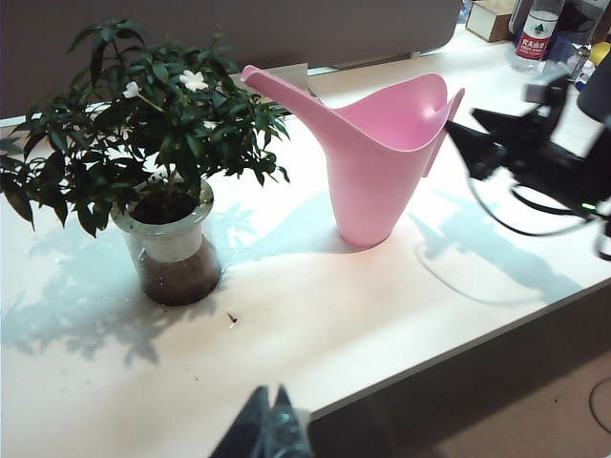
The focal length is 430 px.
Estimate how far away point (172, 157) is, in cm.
35.9
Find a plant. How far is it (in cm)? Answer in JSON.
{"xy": [170, 114], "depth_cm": 35.0}
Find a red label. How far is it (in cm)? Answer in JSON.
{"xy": [531, 48], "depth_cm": 104.2}
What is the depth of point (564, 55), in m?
1.02
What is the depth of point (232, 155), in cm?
40.6
